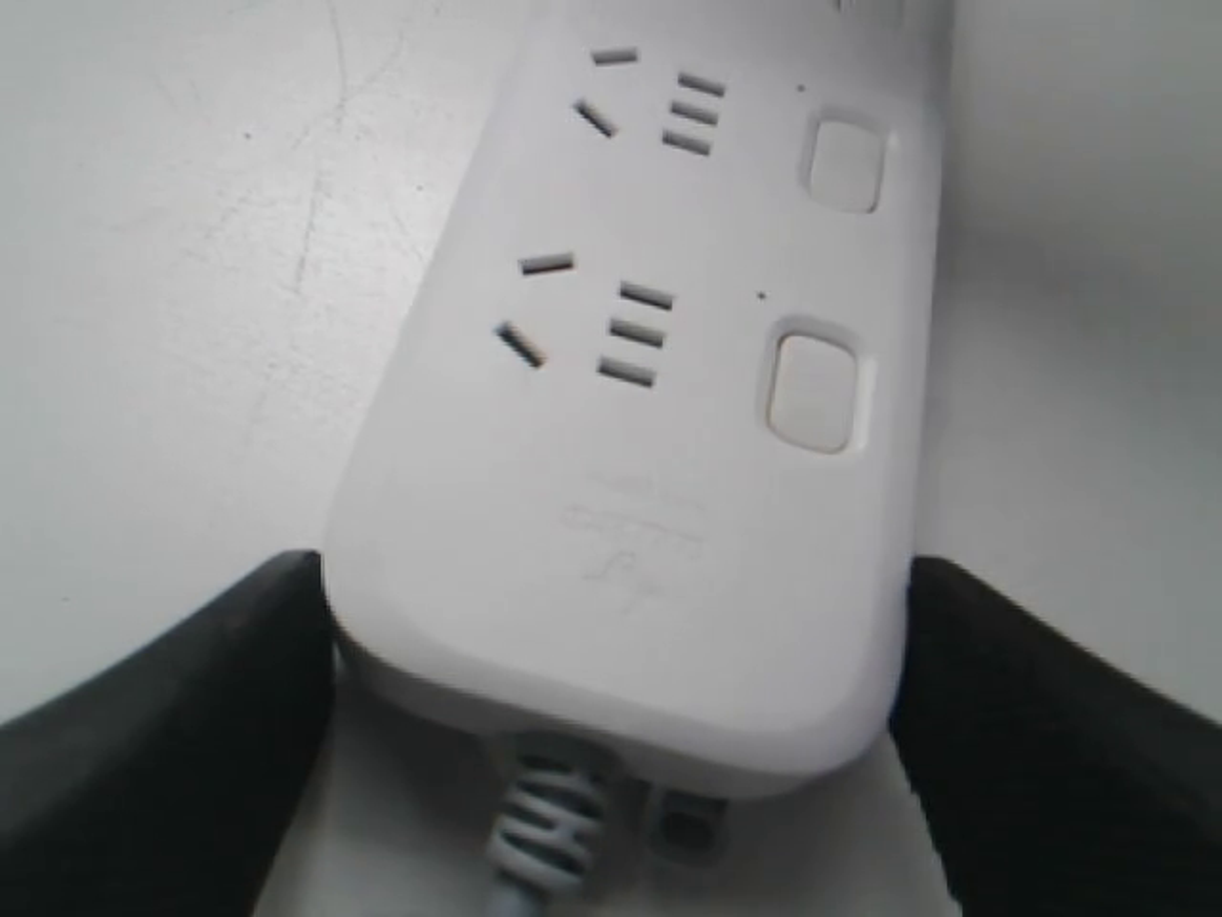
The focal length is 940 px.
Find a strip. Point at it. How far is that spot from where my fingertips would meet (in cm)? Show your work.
Where the fingertips would meet: at (620, 666), depth ~ 12.0 cm
Strip: at (650, 461), depth ~ 10.5 cm
Ahead = object depth - fingertip depth = 10.5 - 12.0 = -1.5 cm
Right of the fingertips ~ 0.3 cm
Down from the fingertips ~ -2.7 cm
Total distance = sqrt(ahead**2 + right**2 + down**2) = sqrt((-1.5)**2 + 0.3**2 + (-2.7)**2) = 3.1 cm
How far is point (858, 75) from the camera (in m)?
0.137
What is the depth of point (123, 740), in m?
0.074
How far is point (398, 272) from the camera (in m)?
0.150
